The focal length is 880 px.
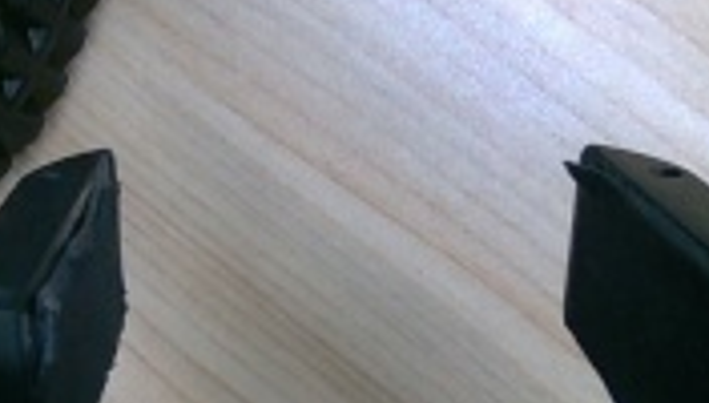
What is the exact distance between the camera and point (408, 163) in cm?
16.5

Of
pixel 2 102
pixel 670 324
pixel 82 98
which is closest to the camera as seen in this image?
pixel 670 324

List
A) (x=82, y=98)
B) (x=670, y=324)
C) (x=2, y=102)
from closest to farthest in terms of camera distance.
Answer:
(x=670, y=324), (x=2, y=102), (x=82, y=98)

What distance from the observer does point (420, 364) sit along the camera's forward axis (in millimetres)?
162

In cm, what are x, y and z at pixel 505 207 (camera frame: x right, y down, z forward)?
(2.8, 0.1, 16.7)

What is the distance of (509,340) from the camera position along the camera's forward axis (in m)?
0.165

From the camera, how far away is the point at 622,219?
0.093m

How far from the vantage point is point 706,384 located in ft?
0.258

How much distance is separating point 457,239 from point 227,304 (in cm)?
4.4

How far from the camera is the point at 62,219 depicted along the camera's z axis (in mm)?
83

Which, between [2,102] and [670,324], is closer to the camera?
[670,324]

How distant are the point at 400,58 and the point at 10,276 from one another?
10.7 centimetres

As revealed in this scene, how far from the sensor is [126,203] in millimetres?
156

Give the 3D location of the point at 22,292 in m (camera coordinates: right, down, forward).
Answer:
(-0.027, 0.007, 0.070)

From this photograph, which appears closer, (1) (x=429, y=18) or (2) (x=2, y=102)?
(2) (x=2, y=102)

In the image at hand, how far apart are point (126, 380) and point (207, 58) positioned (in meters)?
0.060

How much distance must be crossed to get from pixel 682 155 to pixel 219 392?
9.8 cm

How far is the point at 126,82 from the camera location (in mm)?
158

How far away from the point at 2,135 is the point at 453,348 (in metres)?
0.088

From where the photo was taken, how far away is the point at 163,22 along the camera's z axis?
0.160 metres

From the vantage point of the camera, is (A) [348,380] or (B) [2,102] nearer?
(B) [2,102]

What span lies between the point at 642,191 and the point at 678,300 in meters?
0.013

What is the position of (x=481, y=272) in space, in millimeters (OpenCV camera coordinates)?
(23, 13, 166)
